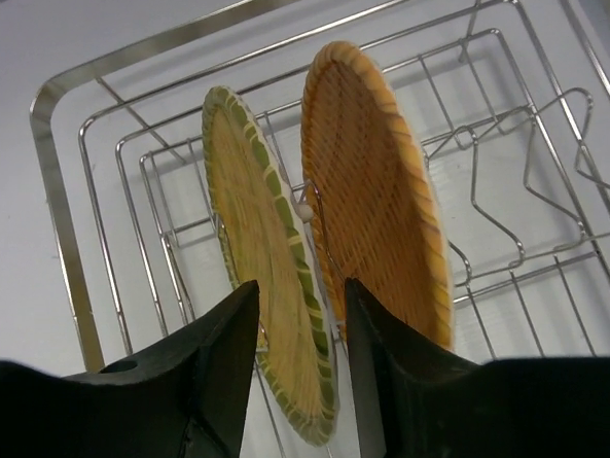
What's the distance from my viewpoint to the dish rack at [62, 223]? Round it. Reply in plain English.
=> Looking through the camera, the dish rack at [62, 223] is about 0.21m away.
Which one is less deep in the scene, the spot at [499, 96] or the orange woven plate at [370, 192]? Reply in plain English.
=> Looking at the spot at [499, 96] and the orange woven plate at [370, 192], what sits nearer the lens is the orange woven plate at [370, 192].
Along the viewing direction, how far away is the spot at [240, 138]? Round it. Reply in plain English.
=> The z-distance from the camera to the spot at [240, 138] is 0.16m.
Compute the depth of the spot at [565, 420] in camera coordinates. Round it. Reply in plain English.
=> The distance between the lens and the spot at [565, 420] is 0.03m.
Need depth of the spot at [10, 245] from the camera. Round it. Reply in plain English.
=> The z-distance from the camera to the spot at [10, 245] is 0.33m.
What's the range from the camera to the spot at [103, 31]? Round it. Reply in plain English.
=> The spot at [103, 31] appears at a camera distance of 0.35m.
I want to know how far the spot at [237, 19] is from the camera. Round it. Reply in plain English.
=> Seen from the camera, the spot at [237, 19] lies at a depth of 0.23m.
